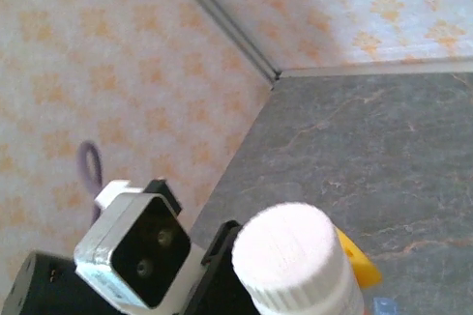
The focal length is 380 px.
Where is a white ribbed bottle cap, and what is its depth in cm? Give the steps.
Location: (288, 257)
Opposite edges: (268, 208), (307, 308)
Size in pixels = sqrt((307 - 268)^2 + (308 - 208)^2) = 107 px
Real size ≈ 4.3 cm
Depth = focal length * real size / size in pixels = 380 * 4.3 / 107 = 15.3 cm
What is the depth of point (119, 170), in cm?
73.9
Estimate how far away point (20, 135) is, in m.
0.62
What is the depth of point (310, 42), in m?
0.74
